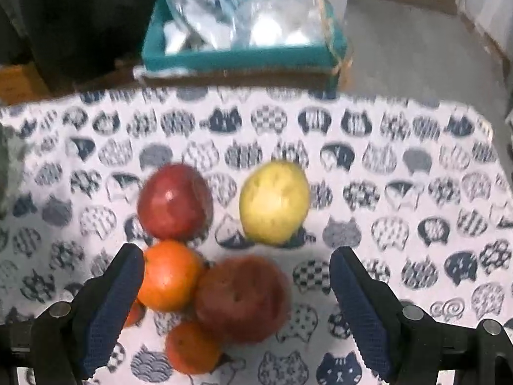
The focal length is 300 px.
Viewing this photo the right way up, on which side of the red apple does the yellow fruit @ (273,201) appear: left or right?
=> right
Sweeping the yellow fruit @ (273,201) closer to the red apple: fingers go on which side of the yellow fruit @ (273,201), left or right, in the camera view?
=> right
